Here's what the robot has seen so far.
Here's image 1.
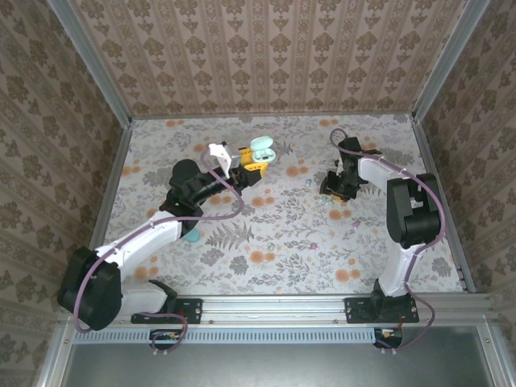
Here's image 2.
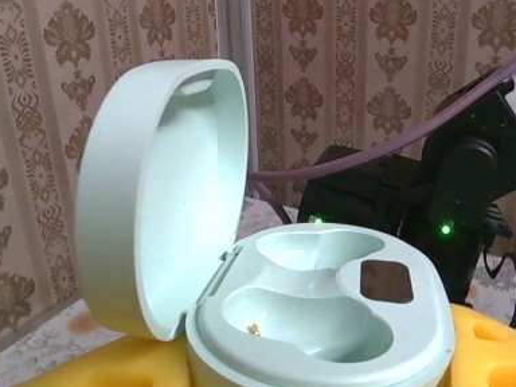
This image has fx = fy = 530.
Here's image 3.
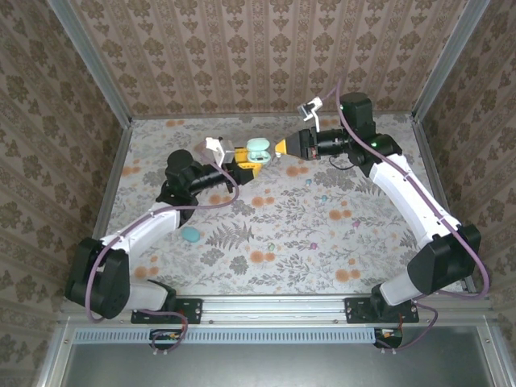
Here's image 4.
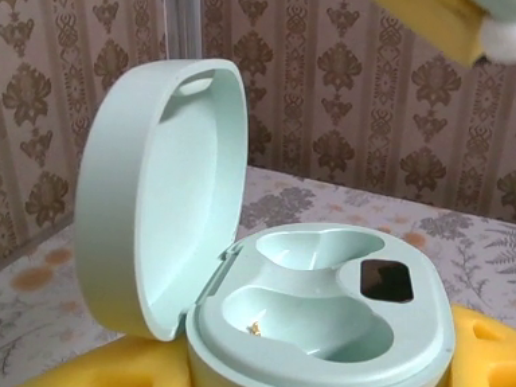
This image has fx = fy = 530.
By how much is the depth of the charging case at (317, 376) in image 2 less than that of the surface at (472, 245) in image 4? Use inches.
22.1

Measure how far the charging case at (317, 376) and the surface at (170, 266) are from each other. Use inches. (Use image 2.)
1.4

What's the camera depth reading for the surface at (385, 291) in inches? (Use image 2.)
3.3

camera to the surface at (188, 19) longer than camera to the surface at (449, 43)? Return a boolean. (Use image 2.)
true

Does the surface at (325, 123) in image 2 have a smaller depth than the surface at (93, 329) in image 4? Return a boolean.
false

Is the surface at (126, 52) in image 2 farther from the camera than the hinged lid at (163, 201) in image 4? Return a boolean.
true

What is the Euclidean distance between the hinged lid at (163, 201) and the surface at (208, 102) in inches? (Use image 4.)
0.9

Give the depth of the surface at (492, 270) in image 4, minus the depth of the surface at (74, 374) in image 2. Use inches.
20.0

